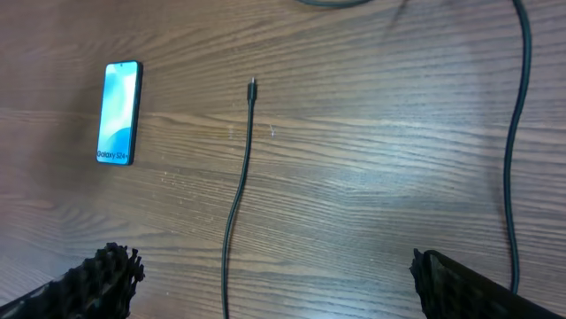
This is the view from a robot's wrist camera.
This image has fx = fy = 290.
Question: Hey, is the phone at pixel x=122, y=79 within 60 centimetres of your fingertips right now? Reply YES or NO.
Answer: YES

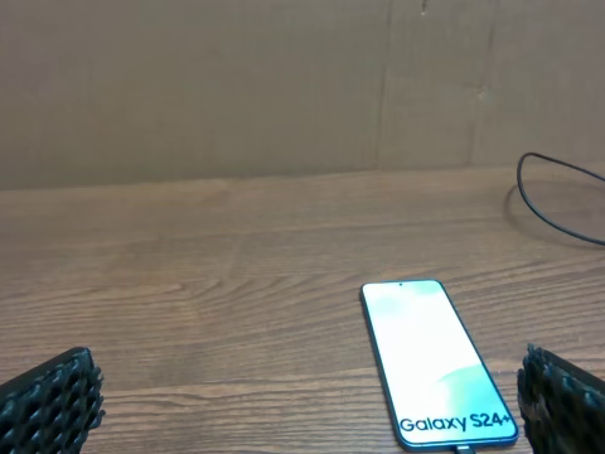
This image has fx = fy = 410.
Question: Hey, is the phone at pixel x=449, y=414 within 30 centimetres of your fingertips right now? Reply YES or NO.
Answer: YES

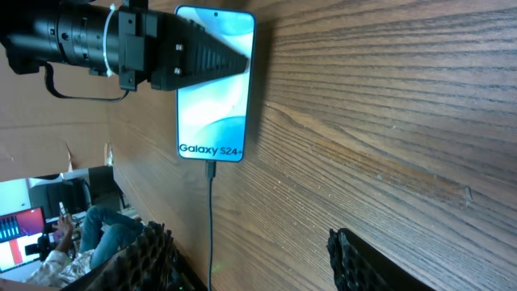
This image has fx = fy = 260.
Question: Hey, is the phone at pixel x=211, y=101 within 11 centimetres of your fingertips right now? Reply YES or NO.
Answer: NO

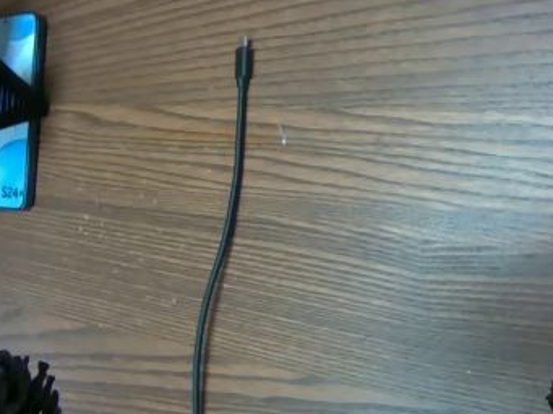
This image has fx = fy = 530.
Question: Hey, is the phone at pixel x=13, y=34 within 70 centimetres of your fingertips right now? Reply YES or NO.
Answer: YES

